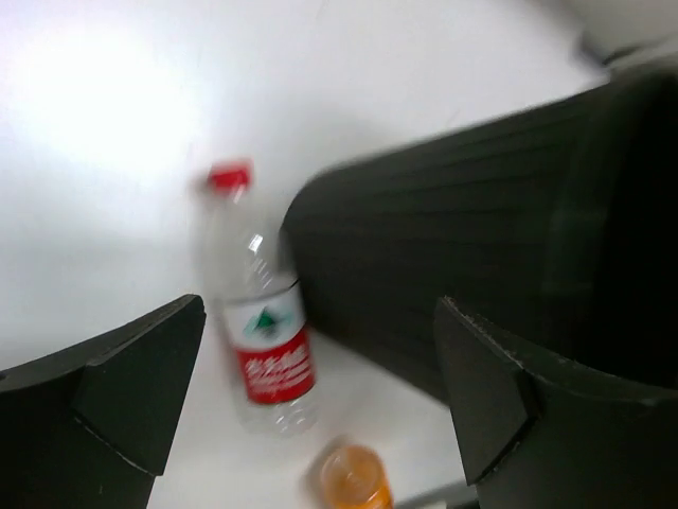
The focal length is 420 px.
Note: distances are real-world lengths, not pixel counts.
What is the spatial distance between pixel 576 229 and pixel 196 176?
10.67 inches

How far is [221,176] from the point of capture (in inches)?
12.20

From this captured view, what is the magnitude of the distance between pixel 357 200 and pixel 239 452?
256mm

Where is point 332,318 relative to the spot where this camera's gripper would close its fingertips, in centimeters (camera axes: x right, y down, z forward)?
(0.6, 2.8, 16.2)

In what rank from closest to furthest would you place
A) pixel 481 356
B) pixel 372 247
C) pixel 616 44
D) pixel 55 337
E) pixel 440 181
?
1. pixel 481 356
2. pixel 440 181
3. pixel 372 247
4. pixel 55 337
5. pixel 616 44

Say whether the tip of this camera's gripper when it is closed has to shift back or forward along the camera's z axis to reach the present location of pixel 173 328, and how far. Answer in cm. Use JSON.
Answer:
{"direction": "back", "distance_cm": 2.6}

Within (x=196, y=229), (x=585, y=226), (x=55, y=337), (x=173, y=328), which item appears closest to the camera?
(x=173, y=328)

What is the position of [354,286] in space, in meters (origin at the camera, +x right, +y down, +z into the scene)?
(0.015, 0.018, 0.270)

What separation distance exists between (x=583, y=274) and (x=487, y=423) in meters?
0.084

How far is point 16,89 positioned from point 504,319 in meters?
0.313

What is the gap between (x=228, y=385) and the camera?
363mm

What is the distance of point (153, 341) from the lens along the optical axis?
4.33 inches

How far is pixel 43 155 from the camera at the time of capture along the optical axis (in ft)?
0.890

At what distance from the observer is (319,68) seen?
0.382 m

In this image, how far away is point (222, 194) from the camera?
1.026ft

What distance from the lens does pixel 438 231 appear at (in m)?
0.207

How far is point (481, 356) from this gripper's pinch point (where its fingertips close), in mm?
64

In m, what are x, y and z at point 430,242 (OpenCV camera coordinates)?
(0.050, -0.008, 0.210)

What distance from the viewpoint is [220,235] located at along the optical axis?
0.301 meters

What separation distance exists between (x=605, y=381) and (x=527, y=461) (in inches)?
0.82

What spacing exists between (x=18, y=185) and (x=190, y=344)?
0.214m

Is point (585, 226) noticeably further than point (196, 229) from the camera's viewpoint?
No

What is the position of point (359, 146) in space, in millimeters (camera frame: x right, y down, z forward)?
(29, -112, 418)

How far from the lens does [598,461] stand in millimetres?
59

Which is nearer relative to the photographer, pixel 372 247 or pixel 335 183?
pixel 372 247

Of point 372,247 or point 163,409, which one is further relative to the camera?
point 372,247

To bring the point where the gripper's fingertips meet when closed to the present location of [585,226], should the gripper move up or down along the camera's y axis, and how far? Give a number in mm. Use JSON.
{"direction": "up", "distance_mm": 29}
